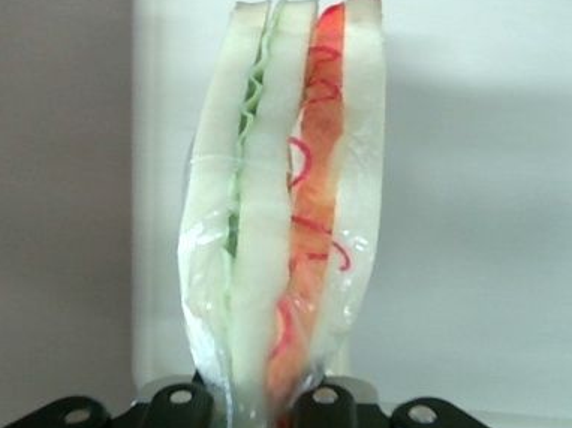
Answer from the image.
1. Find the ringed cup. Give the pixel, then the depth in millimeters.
I can't tell, because I don't see any ringed cup.
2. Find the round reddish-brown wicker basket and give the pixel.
I don't see any round reddish-brown wicker basket in this image.
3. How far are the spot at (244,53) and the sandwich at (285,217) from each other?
approximately 52 millimetres
